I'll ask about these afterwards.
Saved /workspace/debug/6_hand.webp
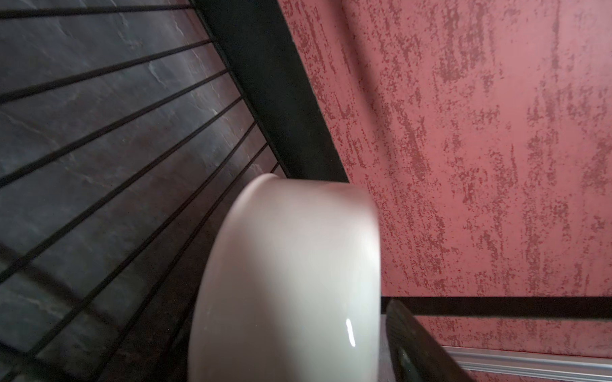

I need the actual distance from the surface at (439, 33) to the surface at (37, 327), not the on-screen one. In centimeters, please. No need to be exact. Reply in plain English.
My estimate is 38 centimetres.
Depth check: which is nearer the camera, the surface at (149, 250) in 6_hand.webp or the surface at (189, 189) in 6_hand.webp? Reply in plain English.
The surface at (149, 250) in 6_hand.webp, it seems.
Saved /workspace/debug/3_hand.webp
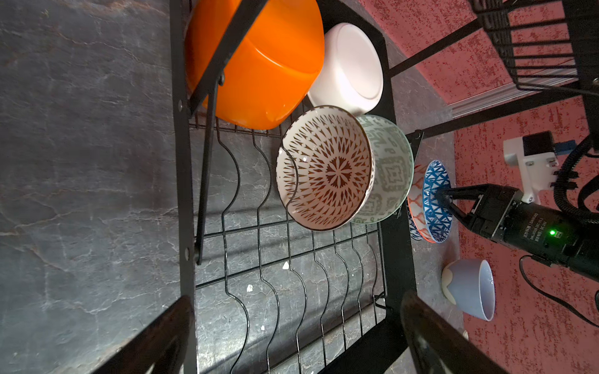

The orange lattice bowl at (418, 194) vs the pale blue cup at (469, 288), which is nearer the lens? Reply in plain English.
I'd say the orange lattice bowl.
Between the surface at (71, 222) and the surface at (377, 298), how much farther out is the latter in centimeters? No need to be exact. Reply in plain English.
About 16 centimetres.
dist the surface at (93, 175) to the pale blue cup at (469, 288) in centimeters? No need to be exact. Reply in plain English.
approx 63 centimetres
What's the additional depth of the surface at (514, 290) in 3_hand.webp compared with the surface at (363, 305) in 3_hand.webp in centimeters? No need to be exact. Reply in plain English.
Close to 22 centimetres.
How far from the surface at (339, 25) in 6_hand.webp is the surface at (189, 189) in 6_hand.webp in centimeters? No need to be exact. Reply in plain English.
The distance is about 28 centimetres.
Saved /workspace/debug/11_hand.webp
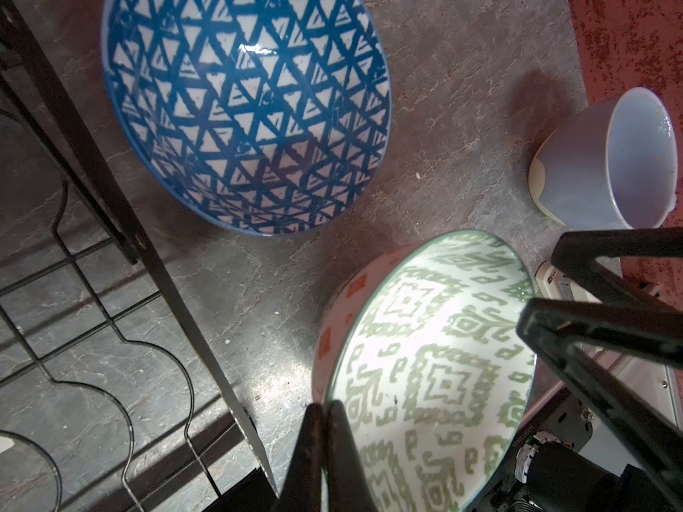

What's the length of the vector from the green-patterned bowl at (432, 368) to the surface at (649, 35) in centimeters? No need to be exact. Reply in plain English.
Roughly 46 centimetres.
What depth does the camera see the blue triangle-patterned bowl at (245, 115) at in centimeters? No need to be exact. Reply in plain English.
Somewhere near 16 centimetres.
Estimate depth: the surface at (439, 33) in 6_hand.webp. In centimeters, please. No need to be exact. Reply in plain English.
Around 26 centimetres.
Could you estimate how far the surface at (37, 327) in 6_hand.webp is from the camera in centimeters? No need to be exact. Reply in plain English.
Roughly 8 centimetres.
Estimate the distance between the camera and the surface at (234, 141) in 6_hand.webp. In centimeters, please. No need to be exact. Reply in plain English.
17 centimetres or so.
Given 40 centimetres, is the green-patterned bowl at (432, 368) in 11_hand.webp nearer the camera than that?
Yes
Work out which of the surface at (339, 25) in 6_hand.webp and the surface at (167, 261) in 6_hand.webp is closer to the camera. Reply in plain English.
The closer one is the surface at (167, 261) in 6_hand.webp.
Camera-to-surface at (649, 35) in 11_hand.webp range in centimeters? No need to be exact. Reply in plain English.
Around 35 centimetres.
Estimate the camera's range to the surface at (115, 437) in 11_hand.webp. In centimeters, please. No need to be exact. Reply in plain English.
About 17 centimetres from the camera.
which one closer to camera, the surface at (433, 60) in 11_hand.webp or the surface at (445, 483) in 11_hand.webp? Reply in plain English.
The surface at (445, 483) in 11_hand.webp, I think.
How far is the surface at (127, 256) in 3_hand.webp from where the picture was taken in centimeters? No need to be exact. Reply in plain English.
Approximately 17 centimetres.
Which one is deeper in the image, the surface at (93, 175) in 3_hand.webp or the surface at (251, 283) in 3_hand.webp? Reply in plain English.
The surface at (251, 283) in 3_hand.webp is more distant.
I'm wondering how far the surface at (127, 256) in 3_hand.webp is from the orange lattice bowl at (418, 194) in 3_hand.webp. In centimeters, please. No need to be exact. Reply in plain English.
~33 centimetres
